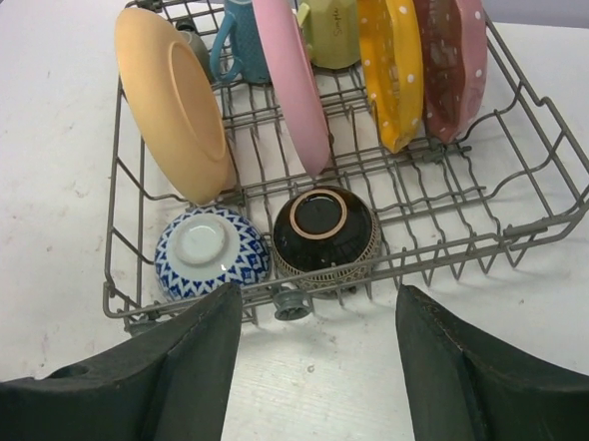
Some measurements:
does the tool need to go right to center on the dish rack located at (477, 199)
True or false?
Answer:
true
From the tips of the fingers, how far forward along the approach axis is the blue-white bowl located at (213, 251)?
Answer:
about 16.3cm
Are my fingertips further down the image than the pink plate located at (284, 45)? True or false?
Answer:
true
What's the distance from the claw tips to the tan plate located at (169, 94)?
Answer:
about 29.3cm
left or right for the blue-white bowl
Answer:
left
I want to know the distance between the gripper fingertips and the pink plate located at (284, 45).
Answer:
about 27.0cm
